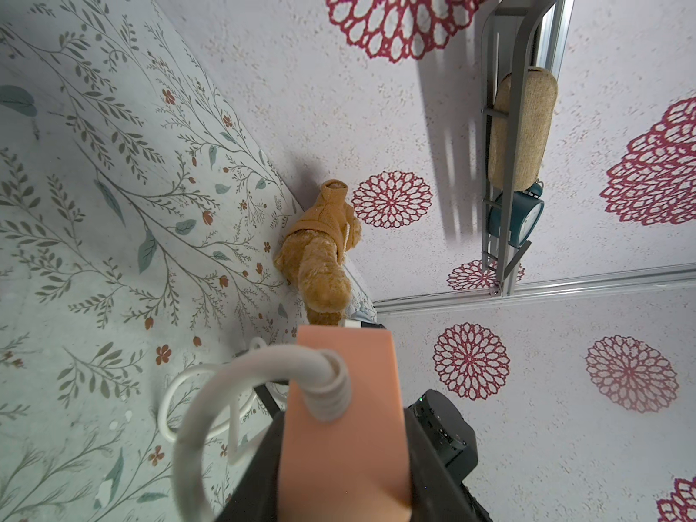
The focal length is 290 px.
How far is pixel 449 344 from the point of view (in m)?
0.915

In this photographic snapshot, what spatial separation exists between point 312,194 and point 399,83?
0.262 metres

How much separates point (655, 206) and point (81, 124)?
0.917 metres

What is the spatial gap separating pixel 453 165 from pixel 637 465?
75.7cm

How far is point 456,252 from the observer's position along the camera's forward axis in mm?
769

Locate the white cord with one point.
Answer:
(205,407)

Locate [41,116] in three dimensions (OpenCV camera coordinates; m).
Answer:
(-0.219, -0.098, 0.209)

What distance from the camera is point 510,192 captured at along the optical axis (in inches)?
15.84

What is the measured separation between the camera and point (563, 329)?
0.827 m

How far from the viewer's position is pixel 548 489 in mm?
685

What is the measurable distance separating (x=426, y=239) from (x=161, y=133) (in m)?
0.589

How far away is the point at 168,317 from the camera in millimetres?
277

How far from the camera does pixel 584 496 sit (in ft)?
2.162

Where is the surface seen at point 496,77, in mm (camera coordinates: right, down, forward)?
(168, -195, 327)

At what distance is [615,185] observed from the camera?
55.4 cm

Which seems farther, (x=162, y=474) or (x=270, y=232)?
(x=270, y=232)

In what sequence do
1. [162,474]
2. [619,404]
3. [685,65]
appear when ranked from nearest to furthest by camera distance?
[162,474] → [685,65] → [619,404]
